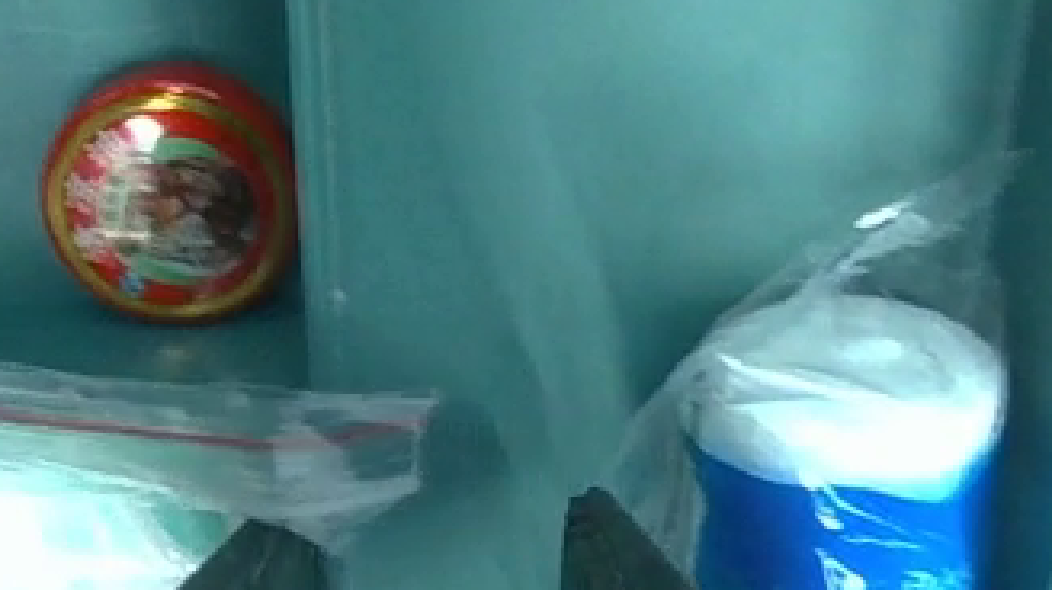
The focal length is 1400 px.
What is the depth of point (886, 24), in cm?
13.8
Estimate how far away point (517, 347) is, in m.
0.151
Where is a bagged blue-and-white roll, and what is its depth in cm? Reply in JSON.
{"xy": [845, 396], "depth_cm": 12.9}
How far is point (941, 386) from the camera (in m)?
0.132
